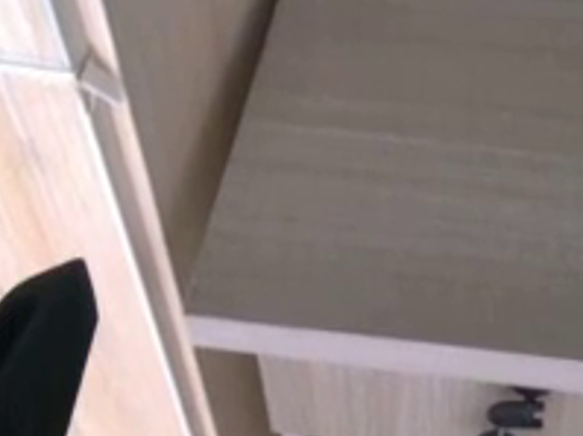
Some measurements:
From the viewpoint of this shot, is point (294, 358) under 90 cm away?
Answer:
Yes.
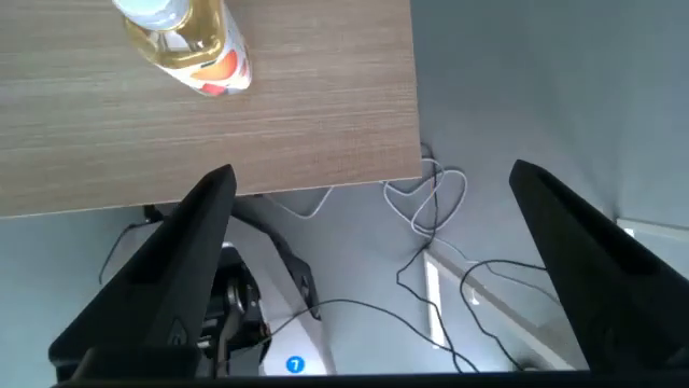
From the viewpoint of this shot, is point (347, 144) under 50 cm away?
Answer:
Yes.
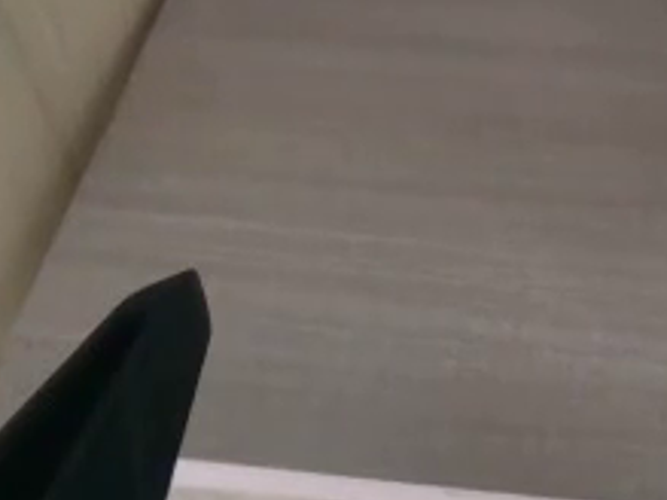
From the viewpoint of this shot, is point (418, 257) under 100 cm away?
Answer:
Yes.
